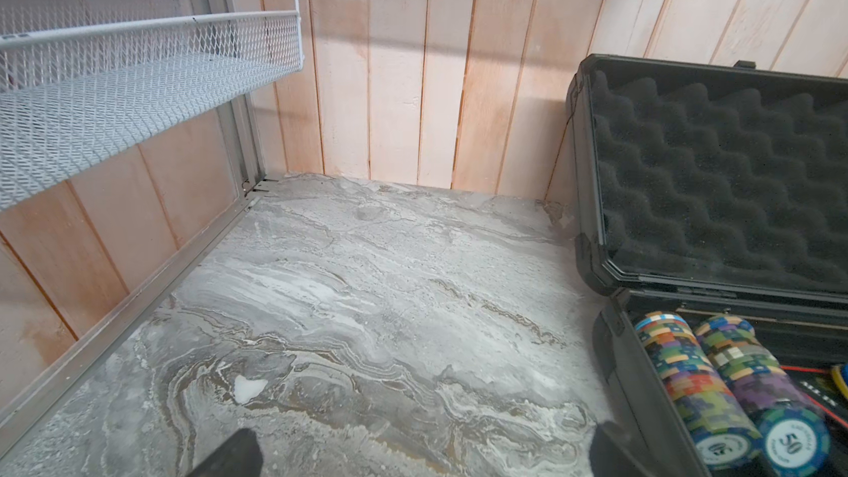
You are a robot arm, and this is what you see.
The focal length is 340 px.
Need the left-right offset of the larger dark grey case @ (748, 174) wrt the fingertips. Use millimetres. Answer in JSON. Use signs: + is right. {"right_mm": 290}
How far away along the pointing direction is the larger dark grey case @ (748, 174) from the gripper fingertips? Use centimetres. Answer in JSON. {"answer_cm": 23.8}
